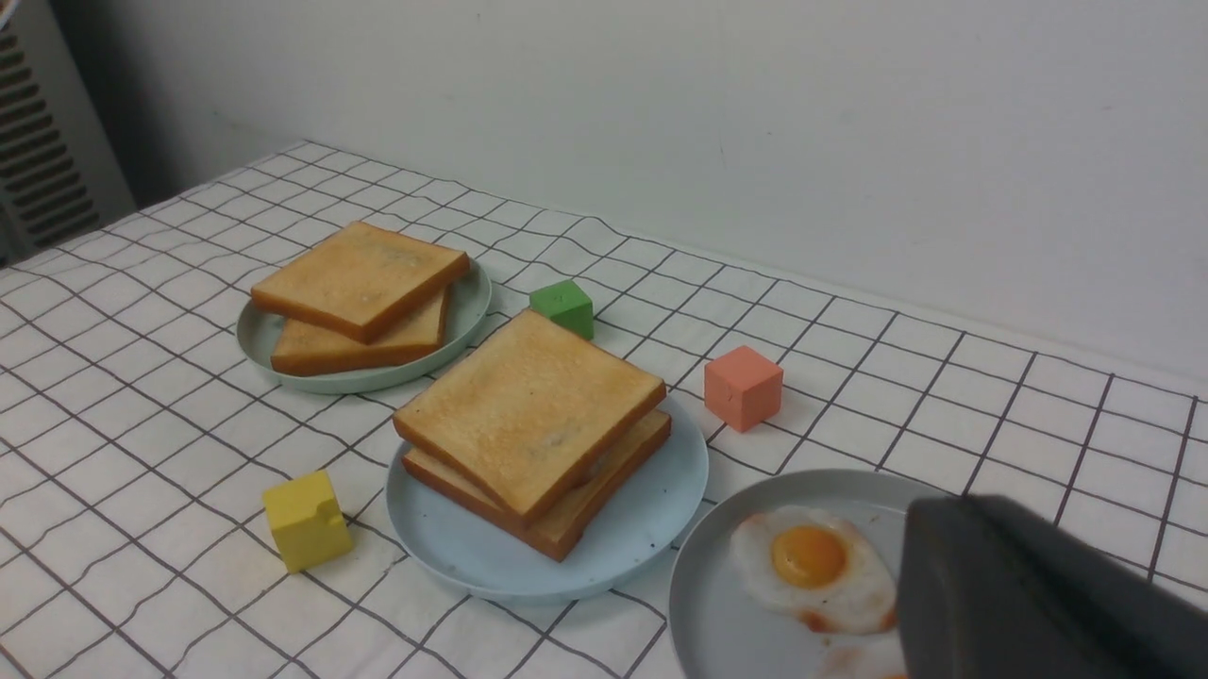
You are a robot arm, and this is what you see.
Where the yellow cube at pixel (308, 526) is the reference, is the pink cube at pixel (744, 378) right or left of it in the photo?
Right

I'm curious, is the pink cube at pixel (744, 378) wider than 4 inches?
No

